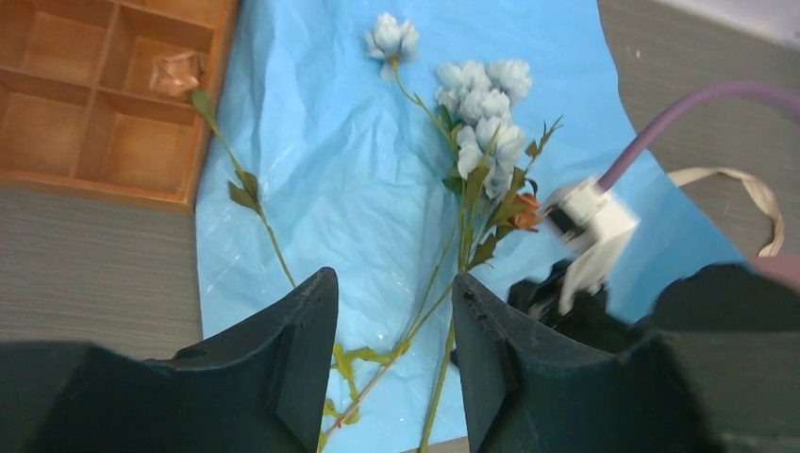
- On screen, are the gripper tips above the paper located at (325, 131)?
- No.
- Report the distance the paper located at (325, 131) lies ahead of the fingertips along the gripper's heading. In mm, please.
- 252 mm.
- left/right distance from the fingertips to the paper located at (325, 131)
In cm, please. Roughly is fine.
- Left by 7 cm.
